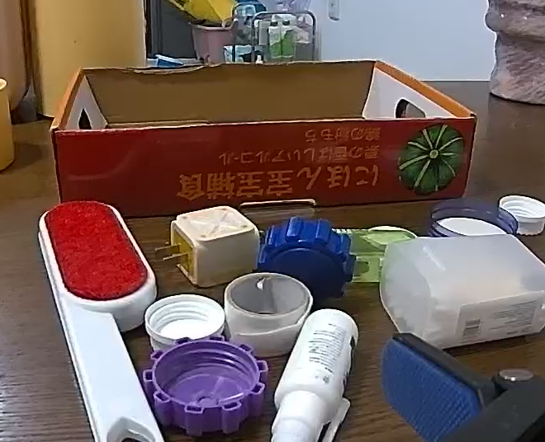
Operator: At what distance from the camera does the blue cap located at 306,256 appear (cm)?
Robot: About 32.6 centimeters.
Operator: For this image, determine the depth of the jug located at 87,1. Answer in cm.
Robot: That's 62.6 centimeters.
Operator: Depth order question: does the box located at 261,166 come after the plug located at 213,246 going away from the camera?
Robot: yes
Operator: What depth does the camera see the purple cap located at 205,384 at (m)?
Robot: I'd say 0.275 meters.
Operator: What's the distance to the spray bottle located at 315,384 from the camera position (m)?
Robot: It's roughly 0.253 meters from the lens.
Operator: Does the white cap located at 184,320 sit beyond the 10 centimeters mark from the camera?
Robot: yes
